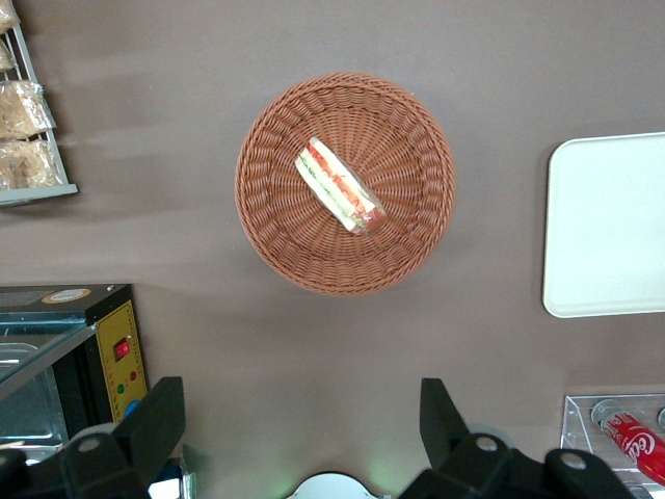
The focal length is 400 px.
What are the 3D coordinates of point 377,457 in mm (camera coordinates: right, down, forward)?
(74, 354, 700)

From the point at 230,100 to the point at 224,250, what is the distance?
218 mm

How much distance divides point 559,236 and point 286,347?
45.3 centimetres

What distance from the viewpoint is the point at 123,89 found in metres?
0.567

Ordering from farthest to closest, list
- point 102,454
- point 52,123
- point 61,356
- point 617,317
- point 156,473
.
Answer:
point 617,317, point 52,123, point 61,356, point 156,473, point 102,454

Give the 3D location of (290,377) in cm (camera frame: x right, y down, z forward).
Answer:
(-7.5, 20.4, 66.9)

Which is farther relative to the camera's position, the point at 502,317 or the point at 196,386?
the point at 196,386

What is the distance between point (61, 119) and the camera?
0.580 metres

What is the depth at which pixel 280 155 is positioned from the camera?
0.572 metres

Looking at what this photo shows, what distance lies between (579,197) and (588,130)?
0.092m

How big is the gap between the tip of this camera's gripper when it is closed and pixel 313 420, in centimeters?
57.2

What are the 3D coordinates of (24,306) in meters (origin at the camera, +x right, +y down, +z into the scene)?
(-0.431, 0.071, 0.555)

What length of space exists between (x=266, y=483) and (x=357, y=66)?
0.710m

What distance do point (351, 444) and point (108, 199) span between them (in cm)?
56.3

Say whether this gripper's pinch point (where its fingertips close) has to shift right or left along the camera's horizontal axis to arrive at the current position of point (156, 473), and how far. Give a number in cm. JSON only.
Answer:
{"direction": "left", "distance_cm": 4.5}

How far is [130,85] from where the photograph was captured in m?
0.566

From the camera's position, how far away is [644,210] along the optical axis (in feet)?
1.897

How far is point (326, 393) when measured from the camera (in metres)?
0.673

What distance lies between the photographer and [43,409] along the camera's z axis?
54.7 centimetres

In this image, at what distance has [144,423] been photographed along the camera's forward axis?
0.385 feet

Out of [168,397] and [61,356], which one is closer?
[168,397]

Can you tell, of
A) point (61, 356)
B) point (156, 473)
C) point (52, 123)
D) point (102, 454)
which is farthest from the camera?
point (52, 123)

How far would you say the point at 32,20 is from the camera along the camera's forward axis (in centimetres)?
55.0

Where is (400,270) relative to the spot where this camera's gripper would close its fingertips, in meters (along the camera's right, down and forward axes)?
(0.103, -0.030, 0.399)

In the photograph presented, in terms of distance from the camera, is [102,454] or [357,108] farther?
[357,108]

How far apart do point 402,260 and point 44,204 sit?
1.800 ft

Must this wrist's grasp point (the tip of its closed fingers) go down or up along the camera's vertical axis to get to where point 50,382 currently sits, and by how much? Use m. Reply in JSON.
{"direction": "down", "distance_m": 0.117}
